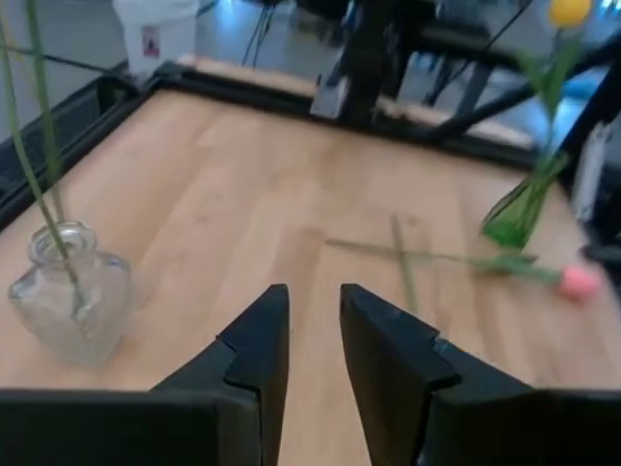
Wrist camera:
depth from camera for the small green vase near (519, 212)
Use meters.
0.575 m
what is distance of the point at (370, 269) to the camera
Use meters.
0.505 m
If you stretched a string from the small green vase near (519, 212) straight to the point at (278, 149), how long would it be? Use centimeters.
35.5 cm
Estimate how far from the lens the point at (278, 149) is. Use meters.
0.669 m
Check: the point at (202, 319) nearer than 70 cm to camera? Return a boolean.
True
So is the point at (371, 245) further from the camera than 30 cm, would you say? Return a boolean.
True
